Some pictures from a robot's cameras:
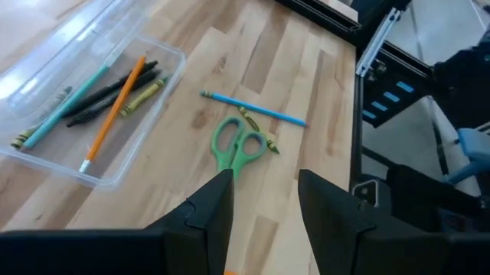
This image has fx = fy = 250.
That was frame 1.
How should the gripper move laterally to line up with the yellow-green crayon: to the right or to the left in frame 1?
left
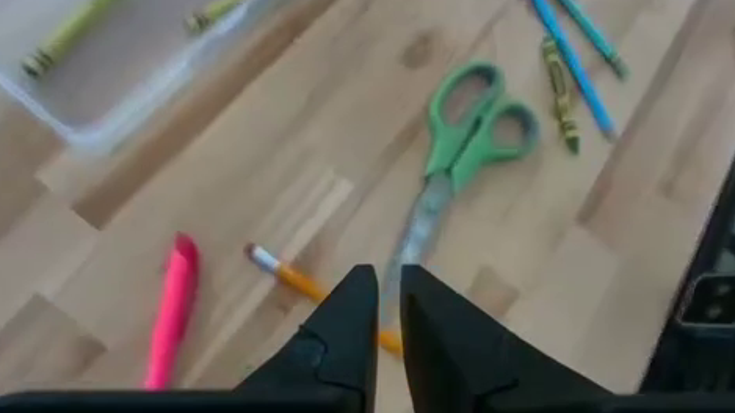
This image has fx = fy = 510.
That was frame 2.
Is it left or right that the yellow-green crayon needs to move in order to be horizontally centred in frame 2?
right
